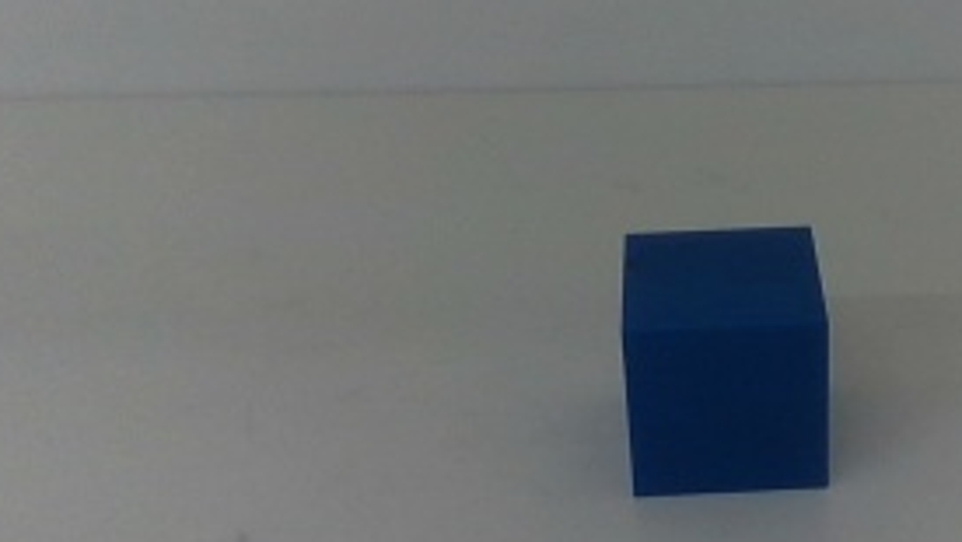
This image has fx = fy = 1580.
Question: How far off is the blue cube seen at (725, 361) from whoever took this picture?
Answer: It's about 38.3 centimetres away.

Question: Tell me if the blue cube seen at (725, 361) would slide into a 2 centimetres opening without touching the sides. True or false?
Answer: false

